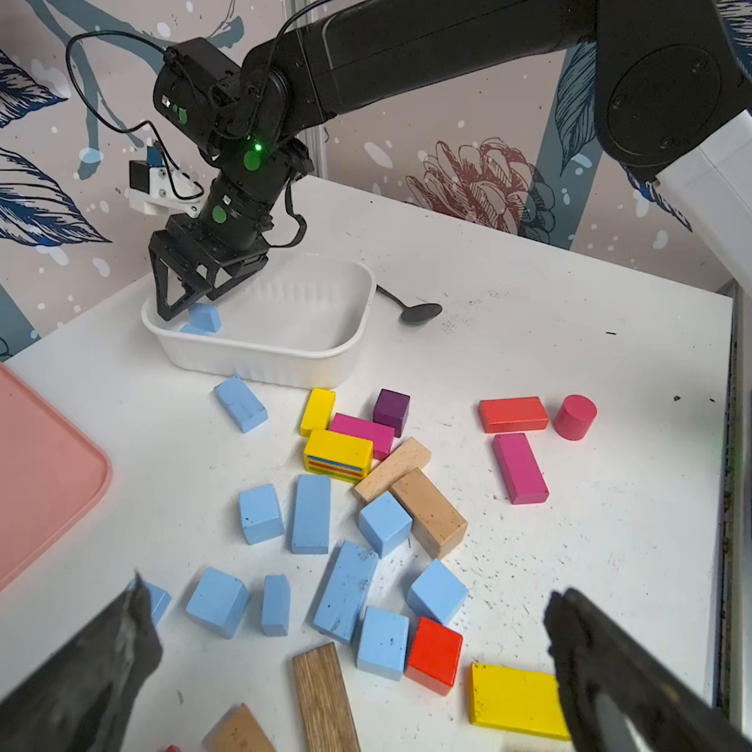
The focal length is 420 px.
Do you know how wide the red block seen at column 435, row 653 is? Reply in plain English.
Width-wise, the red block seen at column 435, row 653 comes in at 3.0 cm.

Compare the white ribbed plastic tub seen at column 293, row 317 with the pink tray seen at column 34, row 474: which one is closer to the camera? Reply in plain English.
Comparing the white ribbed plastic tub seen at column 293, row 317 and the pink tray seen at column 34, row 474, the smaller distance from the camera belongs to the pink tray.

